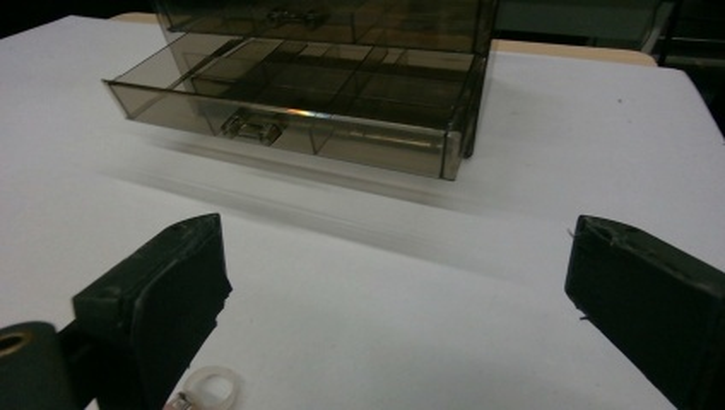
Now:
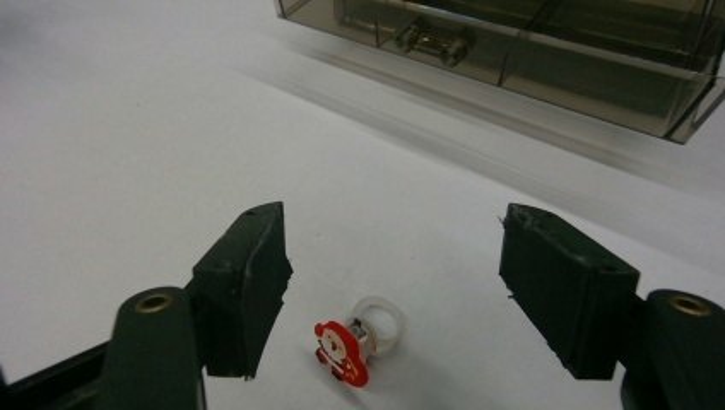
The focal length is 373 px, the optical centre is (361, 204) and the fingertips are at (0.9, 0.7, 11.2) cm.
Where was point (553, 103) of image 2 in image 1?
[359, 163]
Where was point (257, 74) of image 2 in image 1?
[113, 172]
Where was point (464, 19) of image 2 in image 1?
[271, 107]
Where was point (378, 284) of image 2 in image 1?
[219, 353]
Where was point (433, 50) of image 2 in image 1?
[252, 134]
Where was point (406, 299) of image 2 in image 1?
[242, 363]
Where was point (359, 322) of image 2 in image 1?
[184, 394]
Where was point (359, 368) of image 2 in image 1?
out of view
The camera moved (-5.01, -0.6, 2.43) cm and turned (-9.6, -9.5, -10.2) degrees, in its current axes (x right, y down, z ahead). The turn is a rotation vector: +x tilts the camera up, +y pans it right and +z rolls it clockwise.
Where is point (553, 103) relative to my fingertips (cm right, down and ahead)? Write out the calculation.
In image 1: (359, 163)
Lens distortion: small
Corrected for the turn = (359, 163) rotated by (9.6, 9.5, 10.2) degrees = (436, 103)
Disparity in x = 436 - 553 = -117 px
Pixels from centre = 436 - 361 = 75 px
Depth = (focal length * move right - pixels from centre * move ahead) / disparity = (373 * (-5.01) - 75 * 2.43) / (-117) = (-1868.73 - 182.25) / (-117) = -2050.98 / (-117) = 17.5 cm
Right of the camera = (x - centre x) * depth / focal length = (553 - 361) * 17.5 / 373 = 9.0 cm
Down from the camera = (y - centre y) * depth / focal length = (103 - 204) * 17.5 / 373 = -4.7 cm
From the fingertips = (right, down, depth) - fingertips = (9.0, -4.7, 17.5) - (0.9, 0.7, 11.2) = (8.1, -5.4, 6.3) cm
If I closed now, would that point be between the fingertips? no
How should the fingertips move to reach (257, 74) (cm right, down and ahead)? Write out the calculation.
In image 1: (113, 172)
Lens distortion: small
Corrected for the turn = (113, 172) rotated by (9.6, 9.5, 10.2) degrees = (201, 77)
Disparity in x = 201 - 257 = -56 px
Pixels from centre = 201 - 361 = -160 px
Depth = (focal length * move right - pixels from centre * move ahead) / disparity = (373 * (-5.01) - (-160) * 2.43) / (-56) = (-1868.73 - (-388.8)) / (-56) = -1479.93 / (-56) = 26.4 cm
Right of the camera = (x - centre x) * depth / focal length = (257 - 361) * 26.4 / 373 = -7.4 cm
Down from the camera = (y - centre y) * depth / focal length = (74 - 204) * 26.4 / 373 = -9.2 cm
From the fingertips = (right, down, depth) - fingertips = (-7.4, -9.2, 26.4) - (0.9, 0.7, 11.2) = (-8.3, -9.9, 15.2) cm
If I closed now, would that point be between the fingertips? no
